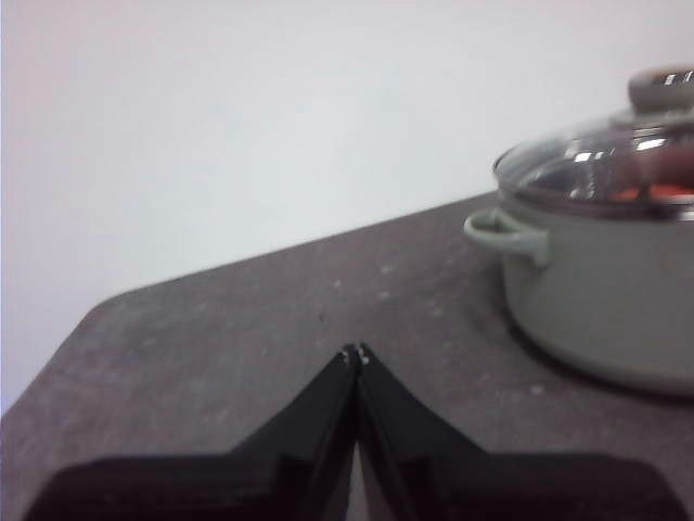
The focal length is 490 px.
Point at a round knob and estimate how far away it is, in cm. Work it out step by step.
Location: (656, 91)
Endpoints: (660, 70), (663, 110)
Span in the image = √((663 - 660)² + (110 - 70)²) = 40 px
Physical span ≈ 2.7 cm
Depth = focal length · physical span / span in the image = 490 · 2.7 / 40 = 33.1 cm
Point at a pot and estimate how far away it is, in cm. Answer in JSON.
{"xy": [591, 223], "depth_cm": 29.6}
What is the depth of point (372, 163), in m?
0.792
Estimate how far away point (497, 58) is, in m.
0.760
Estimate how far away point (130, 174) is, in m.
0.729
